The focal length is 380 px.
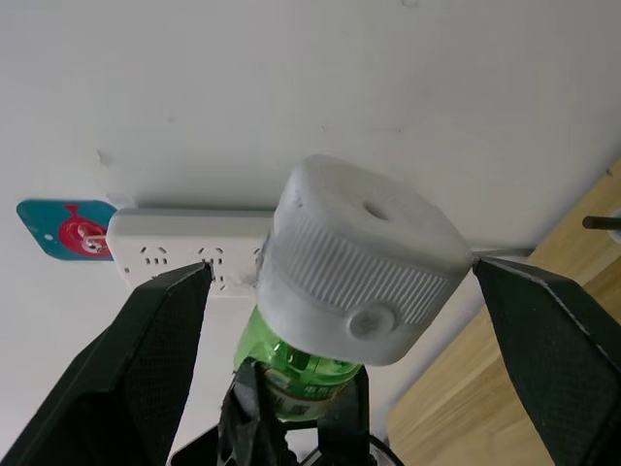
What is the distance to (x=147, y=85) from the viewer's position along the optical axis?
0.217 metres

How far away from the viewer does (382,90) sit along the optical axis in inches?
8.75

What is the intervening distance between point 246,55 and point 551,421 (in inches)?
8.11

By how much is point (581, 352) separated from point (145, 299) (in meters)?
0.079

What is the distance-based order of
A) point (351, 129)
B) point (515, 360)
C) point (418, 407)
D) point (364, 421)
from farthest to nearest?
1. point (418, 407)
2. point (351, 129)
3. point (364, 421)
4. point (515, 360)

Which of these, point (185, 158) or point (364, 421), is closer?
point (364, 421)

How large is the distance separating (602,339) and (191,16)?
0.212 meters

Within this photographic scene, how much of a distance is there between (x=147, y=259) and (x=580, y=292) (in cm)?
27.4

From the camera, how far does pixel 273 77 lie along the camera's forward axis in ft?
0.705

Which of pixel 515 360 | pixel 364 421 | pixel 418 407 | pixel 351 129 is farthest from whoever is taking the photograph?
pixel 418 407

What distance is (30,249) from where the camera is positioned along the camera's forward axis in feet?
1.002

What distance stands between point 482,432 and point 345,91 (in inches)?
16.07

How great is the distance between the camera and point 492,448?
0.406m

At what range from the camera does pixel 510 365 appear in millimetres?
84

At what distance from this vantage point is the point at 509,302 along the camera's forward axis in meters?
0.084

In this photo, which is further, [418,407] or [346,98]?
[418,407]

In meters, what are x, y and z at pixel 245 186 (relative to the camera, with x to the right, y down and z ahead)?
(-0.047, -0.033, 0.273)

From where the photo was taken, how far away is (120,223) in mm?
266

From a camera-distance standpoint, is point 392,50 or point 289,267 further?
point 392,50

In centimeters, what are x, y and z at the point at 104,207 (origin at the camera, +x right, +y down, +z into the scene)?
(-15.4, -1.9, 28.1)

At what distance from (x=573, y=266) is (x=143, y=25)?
339 millimetres

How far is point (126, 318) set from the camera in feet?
0.223

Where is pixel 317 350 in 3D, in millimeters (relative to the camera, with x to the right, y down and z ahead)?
(2, 31, 100)
